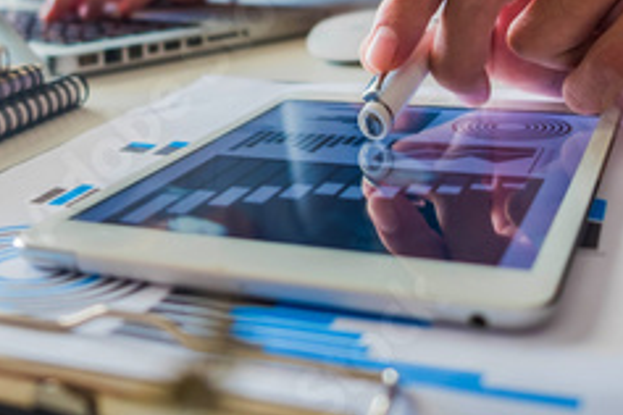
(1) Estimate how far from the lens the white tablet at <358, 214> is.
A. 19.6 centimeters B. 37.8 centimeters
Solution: B.
